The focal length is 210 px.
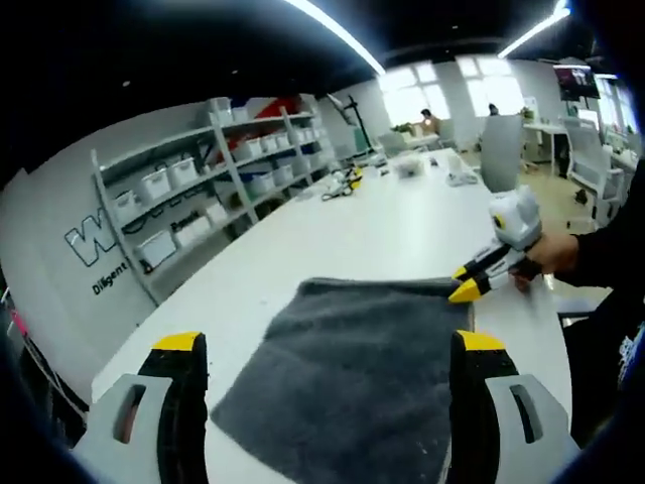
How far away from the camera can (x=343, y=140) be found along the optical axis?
5.202 m

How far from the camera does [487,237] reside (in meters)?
0.392

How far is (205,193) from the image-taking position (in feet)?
8.663

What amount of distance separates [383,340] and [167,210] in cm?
284.0

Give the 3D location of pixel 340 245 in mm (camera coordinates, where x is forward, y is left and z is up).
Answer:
(621, -40, -12)

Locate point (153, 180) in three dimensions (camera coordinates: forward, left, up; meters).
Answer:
(1.532, 1.701, 0.595)

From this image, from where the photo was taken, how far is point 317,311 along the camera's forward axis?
1.243ft

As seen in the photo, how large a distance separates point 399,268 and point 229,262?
68.3 centimetres

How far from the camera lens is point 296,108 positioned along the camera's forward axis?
174.29 inches

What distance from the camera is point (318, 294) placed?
427 mm

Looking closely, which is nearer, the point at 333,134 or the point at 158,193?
the point at 158,193

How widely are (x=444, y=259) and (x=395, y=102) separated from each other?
5.666m

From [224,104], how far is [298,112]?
2.639m

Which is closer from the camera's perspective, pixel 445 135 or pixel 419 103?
pixel 445 135

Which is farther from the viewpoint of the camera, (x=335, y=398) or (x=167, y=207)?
(x=167, y=207)

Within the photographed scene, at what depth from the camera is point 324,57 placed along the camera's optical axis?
9.683 feet

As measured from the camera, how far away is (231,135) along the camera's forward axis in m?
2.737

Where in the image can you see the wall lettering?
(96,242)
